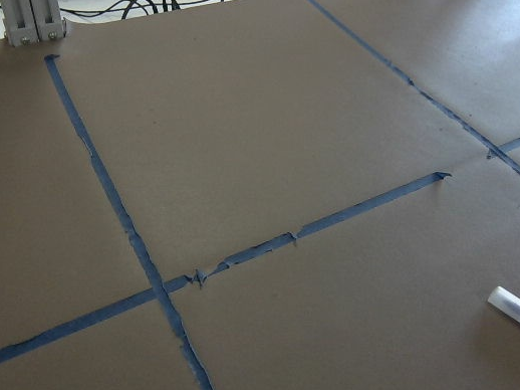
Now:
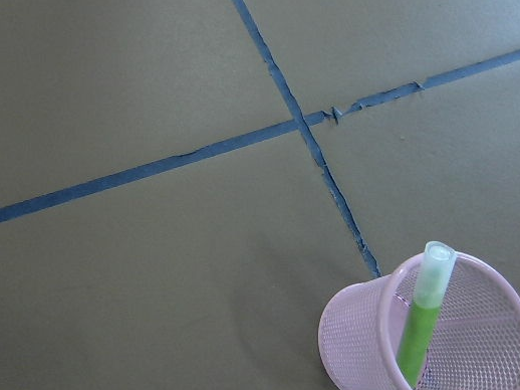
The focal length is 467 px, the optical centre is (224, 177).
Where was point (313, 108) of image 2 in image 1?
[175, 273]
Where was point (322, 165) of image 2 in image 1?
[181, 335]
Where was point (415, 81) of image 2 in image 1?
[288, 232]
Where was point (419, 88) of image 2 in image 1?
[293, 238]
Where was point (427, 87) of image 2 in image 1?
[302, 236]
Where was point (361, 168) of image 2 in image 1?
[227, 333]
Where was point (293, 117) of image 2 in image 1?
[151, 285]
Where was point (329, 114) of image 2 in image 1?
[192, 277]
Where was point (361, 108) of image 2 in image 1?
[229, 266]
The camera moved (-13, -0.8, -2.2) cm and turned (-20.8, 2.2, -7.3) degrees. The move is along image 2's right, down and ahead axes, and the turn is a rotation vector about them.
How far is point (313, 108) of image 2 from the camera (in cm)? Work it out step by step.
In image 1: (175, 273)
Lens distortion: small
Corrected for the turn = (175, 273) rotated by (20.8, -2.2, 7.3) degrees = (156, 94)
Disparity in x = 156 - 313 = -157 px
Pixels from centre = 156 - 224 = -68 px
Depth = (focal length * move right - pixels from centre * move ahead) / disparity = (467 * (-13) - (-68) * (-2.2)) / (-157) = (-6071 - 149.6) / (-157) = -6220.6 / (-157) = 39.6 cm
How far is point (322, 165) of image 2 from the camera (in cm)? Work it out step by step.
In image 1: (181, 335)
Lens distortion: small
Corrected for the turn = (181, 335) rotated by (20.8, -2.2, 7.3) degrees = (157, 153)
Disparity in x = 157 - 322 = -165 px
Pixels from centre = 157 - 224 = -67 px
Depth = (focal length * move right - pixels from centre * move ahead) / disparity = (467 * (-13) - (-67) * (-2.2)) / (-165) = (-6071 - 147.4) / (-165) = -6218.4 / (-165) = 37.7 cm
